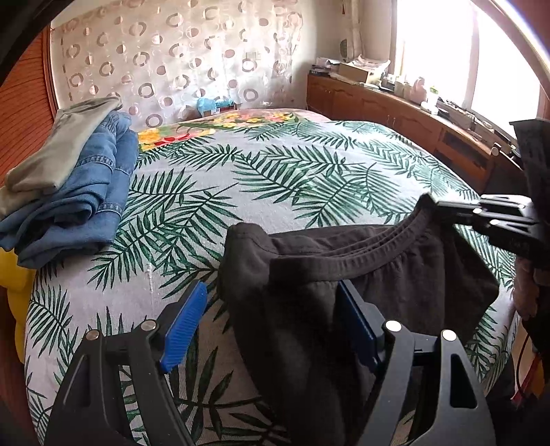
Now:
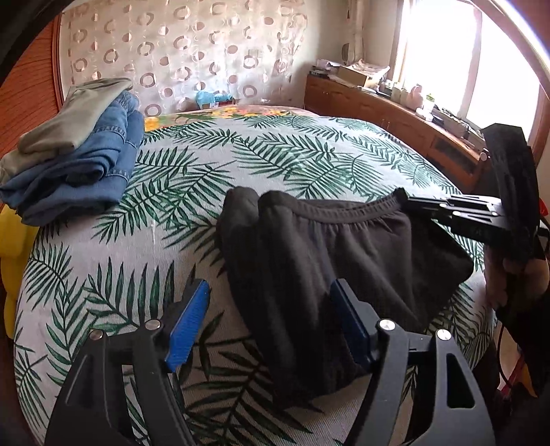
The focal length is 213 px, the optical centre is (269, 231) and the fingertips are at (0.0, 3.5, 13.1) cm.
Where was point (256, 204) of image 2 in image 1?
[263, 246]
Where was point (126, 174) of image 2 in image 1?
[118, 207]
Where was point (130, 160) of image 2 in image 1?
[122, 191]
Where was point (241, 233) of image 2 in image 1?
[247, 281]
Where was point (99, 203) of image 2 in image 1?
[91, 243]
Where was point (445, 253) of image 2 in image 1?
[472, 279]
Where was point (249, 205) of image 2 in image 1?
[255, 247]
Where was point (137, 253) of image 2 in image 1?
[135, 303]
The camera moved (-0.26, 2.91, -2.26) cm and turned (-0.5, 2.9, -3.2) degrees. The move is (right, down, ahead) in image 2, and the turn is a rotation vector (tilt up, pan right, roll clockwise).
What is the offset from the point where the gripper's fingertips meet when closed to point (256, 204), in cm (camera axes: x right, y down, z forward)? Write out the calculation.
In image 1: (263, 246)
Lens distortion: small
With the camera's turn undone = (263, 246) rotated by (0.5, -2.9, 3.2) degrees = (251, 244)
Parallax in y = 244 - 204 = 40 px
Pixels from centre = 244 - 231 = 13 px
Depth = (focal length * move down - pixels from centre * move ahead) / parallax = (213 * 2.91 - 13 * (-2.26)) / 40 = (619.83 - (-29.38)) / 40 = 649.21 / 40 = 16.2 cm
Right of the camera = (x - centre x) * depth / focal length = (256 - 269) * 16.2 / 213 = -1.0 cm
Down from the camera = (y - centre y) * depth / focal length = (204 - 231) * 16.2 / 213 = -2.1 cm
Offset = (right, down, depth) - fingertips = (-1.0, -2.1, 16.2) - (0.0, 3.5, 13.1) = (-1.0, -5.6, 3.1) cm
Between the fingers? no
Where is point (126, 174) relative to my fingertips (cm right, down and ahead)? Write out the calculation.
In image 1: (118, 207)
Lens distortion: noticeable, but triangulation still works here
With the camera's turn undone = (118, 207) rotated by (0.5, -2.9, 3.2) degrees = (103, 195)
Parallax in x = 103 - 126 = -23 px
Pixels from centre = 103 - 269 = -166 px
Depth = (focal length * move right - pixels from centre * move ahead) / parallax = (213 * (-0.26) - (-166) * (-2.26)) / (-23) = (-55.38 - 375.16) / (-23) = -430.54 / (-23) = 18.7 cm
Right of the camera ≈ -15.5 cm
Down from the camera ≈ -6.2 cm
Offset = (right, down, depth) - fingertips = (-15.5, -6.2, 18.7) - (0.0, 3.5, 13.1) = (-15.5, -9.7, 5.6) cm
Between the fingers? no
